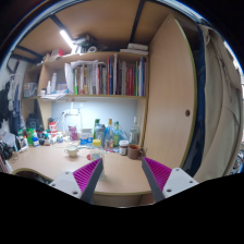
the bench at [65, 164] → the surface at [116, 107] length: 80.1 centimetres.
the surface at [162, 76] distance from the bookshelf at [104, 78]: 44.8 centimetres.
the bench at [65, 164] depth: 52.1 centimetres.
distance from the cabinet door at [174, 104] to the surface at [157, 77]: 26.3 centimetres.
Euclidean the surface at [107, 96]–the surface at [45, 131]: 79.0 centimetres.
viewer distance to the cabinet door at [174, 104]: 38.3 centimetres.
depth to the bookshelf at [104, 78]: 69.6 centimetres.
measured depth of the surface at [116, 107]: 109.8 centimetres.
